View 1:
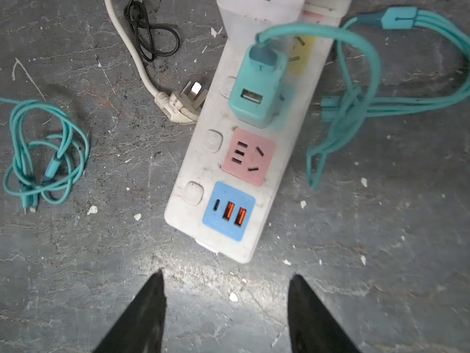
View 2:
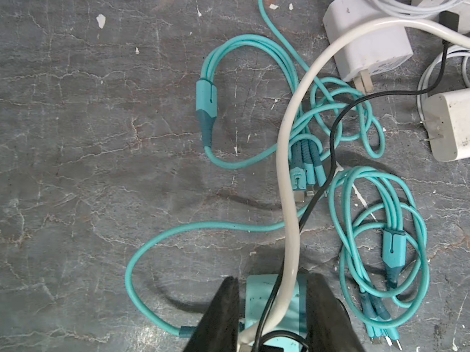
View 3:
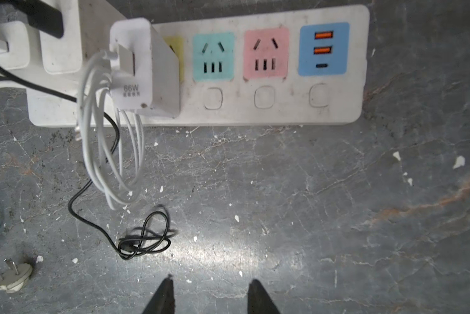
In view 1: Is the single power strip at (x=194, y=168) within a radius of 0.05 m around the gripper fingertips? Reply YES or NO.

NO

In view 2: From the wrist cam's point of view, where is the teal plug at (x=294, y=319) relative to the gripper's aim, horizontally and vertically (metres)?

0.01 m to the right, 0.07 m down

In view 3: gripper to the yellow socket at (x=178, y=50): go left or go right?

left

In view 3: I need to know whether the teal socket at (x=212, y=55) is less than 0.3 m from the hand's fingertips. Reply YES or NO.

YES

